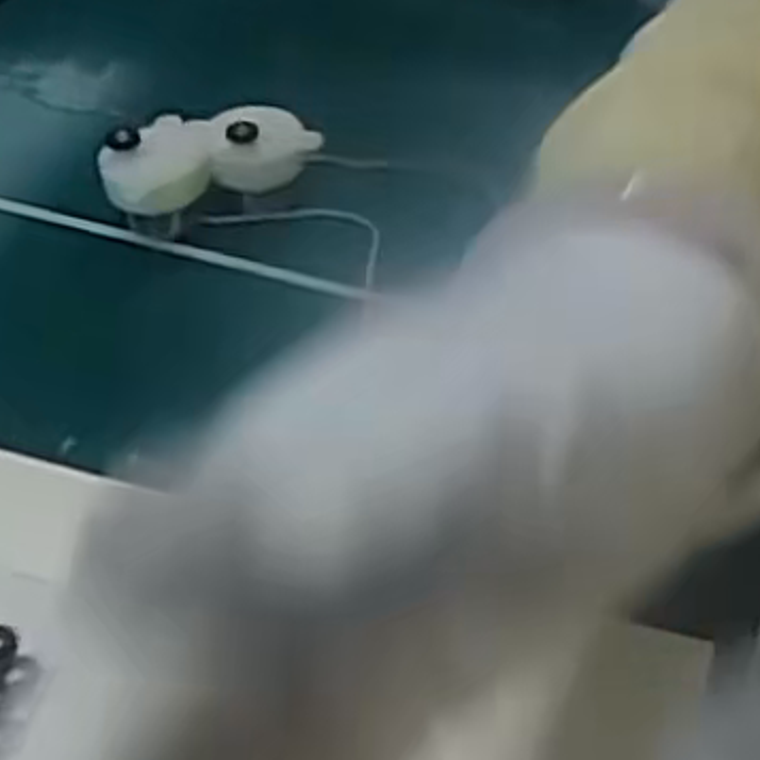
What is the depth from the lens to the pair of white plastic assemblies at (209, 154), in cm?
42.7
